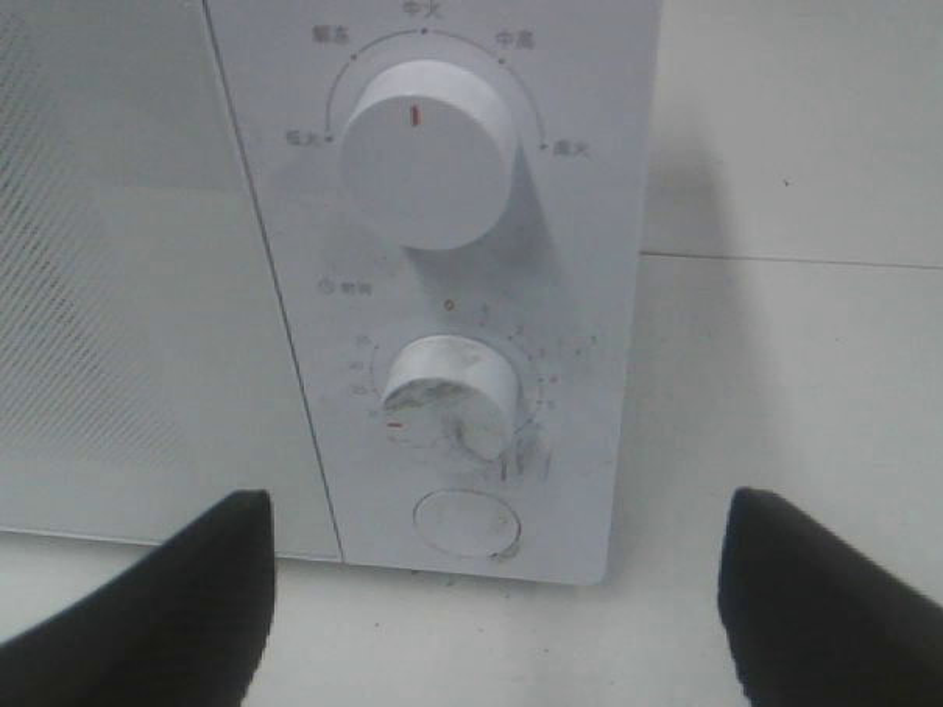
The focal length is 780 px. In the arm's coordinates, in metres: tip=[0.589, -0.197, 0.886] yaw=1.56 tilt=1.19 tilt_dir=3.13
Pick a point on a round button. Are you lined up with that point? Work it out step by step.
Round button: pixel (427, 144)
Spot straight below the gripper: below the image
Offset right in the image ≈ -0.014 m
Offset up in the image ≈ 0.076 m
Image right, in the arm's axes = (cos(yaw), sin(yaw)) = (cos(1.56), sin(1.56)) = (0.011, 1.000)
Image up, in the arm's axes = (-sin(yaw), cos(yaw)) = (-1.000, 0.011)
Move = offset right * image right + offset up * image up = -0.014 * (0.011, 1.000) + 0.076 * (-1.000, 0.011) = (-0.076, -0.013) m
New position = tip + move = (0.589, -0.197) + (-0.076, -0.013) = (0.513, -0.210) m
Distance to move = sqrt((-0.076)^2 + (-0.013)^2) = 0.077 m
Lined up (within 0.02 m)? 0.077 >= 0.02, so no
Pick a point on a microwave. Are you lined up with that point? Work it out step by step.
Microwave: pixel (320, 242)
Spot straight below the gripper: below the image
Offset right in the image ≈ -0.043 m
Offset up in the image ≈ 0.094 m
Image right, in the arm's axes = (cos(yaw), sin(yaw)) = (cos(1.56), sin(1.56)) = (0.011, 1.000)
Image up, in the arm's axes = (-sin(yaw), cos(yaw)) = (-1.000, 0.011)
Move = offset right * image right + offset up * image up = -0.043 * (0.011, 1.000) + 0.094 * (-1.000, 0.011) = (-0.094, -0.042) m
New position = tip + move = (0.589, -0.197) + (-0.094, -0.042) = (0.495, -0.239) m
Distance to move = sqrt((-0.094)^2 + (-0.042)^2) = 0.103 m
Lined up (within 0.02 m)? 0.103 >= 0.02, so no
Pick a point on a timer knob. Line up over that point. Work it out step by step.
Timer knob: pixel (452, 390)
Spot straight below the gripper: below the image
Offset right in the image ≈ -0.011 m
Offset up in the image ≈ 0.070 m
Image right, in the arm's axes = (cos(yaw), sin(yaw)) = (cos(1.56), sin(1.56)) = (0.011, 1.000)
Image up, in the arm's axes = (-sin(yaw), cos(yaw)) = (-1.000, 0.011)
Move = offset right * image right + offset up * image up = -0.011 * (0.011, 1.000) + 0.070 * (-1.000, 0.011) = (-0.070, -0.010) m
New position = tip + move = (0.589, -0.197) + (-0.070, -0.010) = (0.519, -0.207) m
Distance to move = sqrt((-0.070)^2 + (-0.010)^2) = 0.071 m
Lined up to begin with (within 0.02 m)? 0.071 >= 0.02, so no
